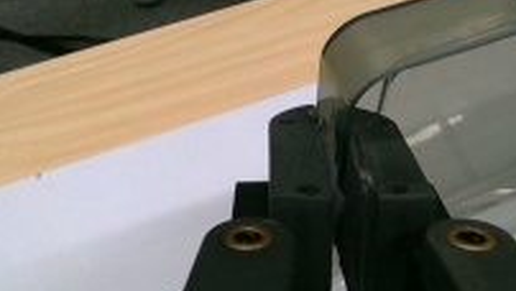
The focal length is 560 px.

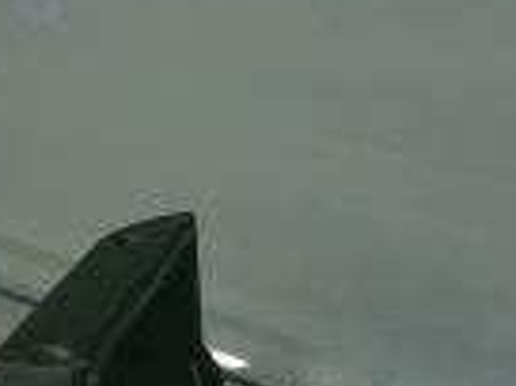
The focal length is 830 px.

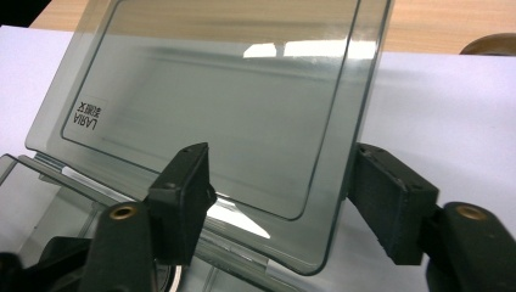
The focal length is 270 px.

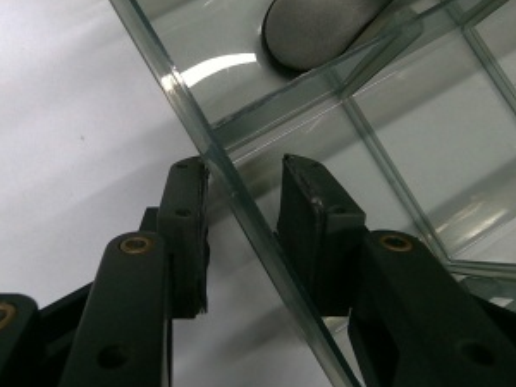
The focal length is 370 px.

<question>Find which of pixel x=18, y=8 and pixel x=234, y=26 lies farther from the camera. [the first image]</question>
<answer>Pixel x=18, y=8</answer>
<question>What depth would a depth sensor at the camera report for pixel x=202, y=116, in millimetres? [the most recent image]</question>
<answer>65 mm</answer>
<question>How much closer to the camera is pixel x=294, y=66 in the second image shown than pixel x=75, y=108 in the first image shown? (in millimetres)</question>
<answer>177 mm</answer>
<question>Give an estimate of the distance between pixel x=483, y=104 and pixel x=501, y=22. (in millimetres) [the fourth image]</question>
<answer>29 mm</answer>
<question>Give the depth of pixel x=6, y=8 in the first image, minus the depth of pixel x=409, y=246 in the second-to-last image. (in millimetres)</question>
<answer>1287 mm</answer>
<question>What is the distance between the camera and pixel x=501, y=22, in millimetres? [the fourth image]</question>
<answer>131 mm</answer>
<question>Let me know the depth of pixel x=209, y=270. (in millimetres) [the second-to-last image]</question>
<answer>132 mm</answer>
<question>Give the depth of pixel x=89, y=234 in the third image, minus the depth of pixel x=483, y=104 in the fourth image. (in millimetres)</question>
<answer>39 mm</answer>
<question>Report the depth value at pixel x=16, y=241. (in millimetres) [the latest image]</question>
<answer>102 mm</answer>
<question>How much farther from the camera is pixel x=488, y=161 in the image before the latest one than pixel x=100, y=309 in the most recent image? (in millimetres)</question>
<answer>62 mm</answer>
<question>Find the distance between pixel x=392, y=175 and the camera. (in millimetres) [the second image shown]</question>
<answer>134 mm</answer>
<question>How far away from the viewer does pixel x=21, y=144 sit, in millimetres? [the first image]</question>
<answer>318 mm</answer>
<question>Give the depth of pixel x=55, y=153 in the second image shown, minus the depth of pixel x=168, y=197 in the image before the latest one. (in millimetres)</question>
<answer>99 mm</answer>
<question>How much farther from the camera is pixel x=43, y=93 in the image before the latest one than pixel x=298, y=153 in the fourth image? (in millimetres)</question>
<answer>142 mm</answer>
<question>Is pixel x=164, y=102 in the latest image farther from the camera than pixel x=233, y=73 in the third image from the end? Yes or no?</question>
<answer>No</answer>
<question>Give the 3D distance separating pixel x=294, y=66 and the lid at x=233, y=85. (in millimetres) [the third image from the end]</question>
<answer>12 mm</answer>
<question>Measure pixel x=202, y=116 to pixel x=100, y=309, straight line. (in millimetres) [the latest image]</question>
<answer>36 mm</answer>
